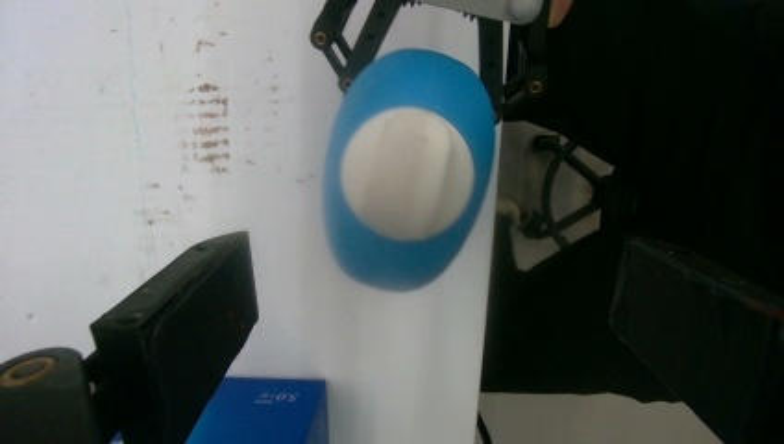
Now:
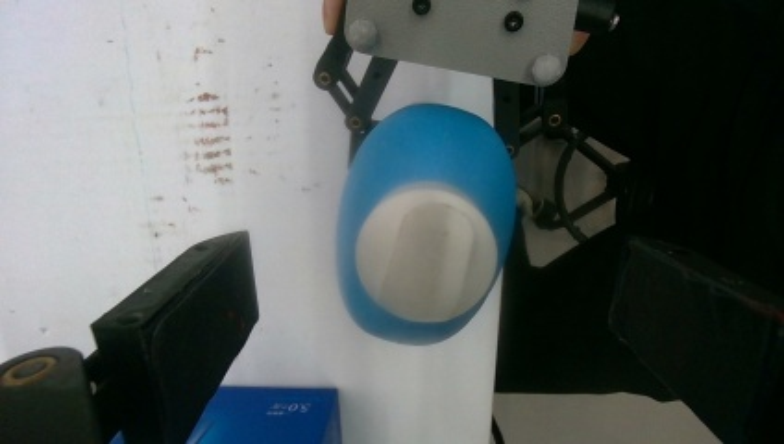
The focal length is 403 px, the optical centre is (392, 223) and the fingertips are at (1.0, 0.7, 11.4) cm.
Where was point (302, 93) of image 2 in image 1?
[300, 87]
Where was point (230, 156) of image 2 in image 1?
[227, 146]
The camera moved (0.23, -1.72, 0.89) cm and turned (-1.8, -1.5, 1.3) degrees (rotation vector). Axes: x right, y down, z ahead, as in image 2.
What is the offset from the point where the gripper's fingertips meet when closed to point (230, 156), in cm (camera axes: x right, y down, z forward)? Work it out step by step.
In image 1: (227, 146)
Lens distortion: small
With the camera's turn undone = (227, 146) rotated by (1.8, 1.5, -1.3) degrees = (236, 137)
Disparity in y = 137 - 156 = -19 px
Pixels from centre = 137 - 223 = -86 px
Depth = (focal length * move down - pixels from centre * move ahead) / disparity = (403 * (-1.72) - (-86) * 0.89) / (-19) = (-693.16 - (-76.54)) / (-19) = -616.62 / (-19) = 32.5 cm
Right of the camera = (x - centre x) * depth / focal length = (230 - 392) * 32.5 / 403 = -13.1 cm
Down from the camera = (y - centre y) * depth / focal length = (156 - 223) * 32.5 / 403 = -5.4 cm
From the fingertips = (right, down, depth) - fingertips = (-13.1, -5.4, 32.5) - (1.0, 0.7, 11.4) = (-14.1, -6.1, 21.1) cm
Is that point where the fingertips would close? no
